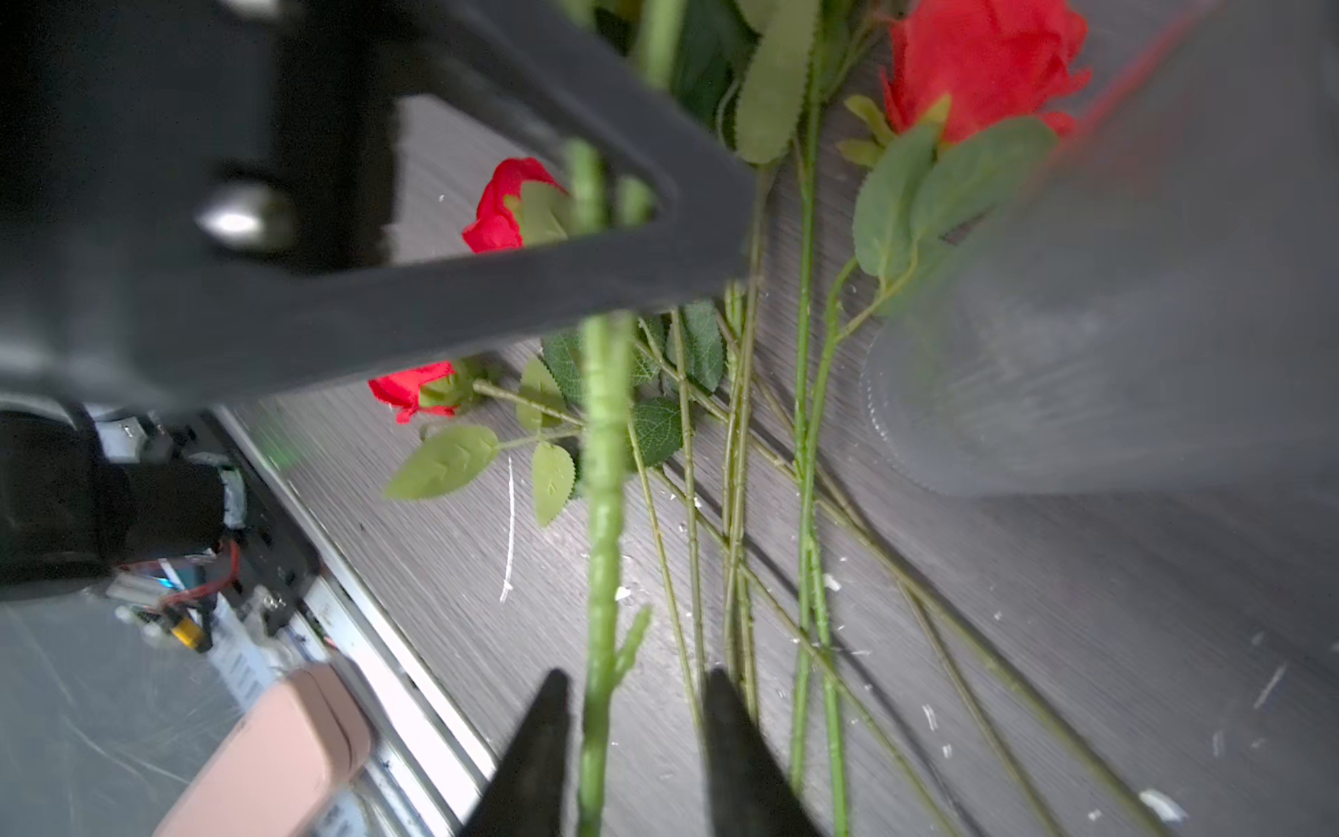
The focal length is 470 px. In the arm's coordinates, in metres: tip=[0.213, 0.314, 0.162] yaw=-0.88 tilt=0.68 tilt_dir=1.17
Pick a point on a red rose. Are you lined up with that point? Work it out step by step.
Red rose: pixel (992, 54)
Going straight down, the gripper lands at: (638, 690)
Error right in the image ≈ 0.102 m
Error up in the image ≈ 0.180 m
Image right, in the arm's axes = (cos(yaw), sin(yaw)) = (cos(-0.88), sin(-0.88)) = (0.637, -0.771)
Image up, in the arm's axes = (-sin(yaw), cos(yaw)) = (0.771, 0.637)
Move = error right · image right + error up · image up = 0.102 · (0.637, -0.771) + 0.180 · (0.771, 0.637) = (0.204, 0.036) m
New position = tip + move = (0.213, 0.314) + (0.204, 0.036) = (0.417, 0.350) m
Length of the move = √(0.204² + 0.036²) = 0.207 m
Lined up (within 0.02 m)? 0.207 ≥ 0.02, so no
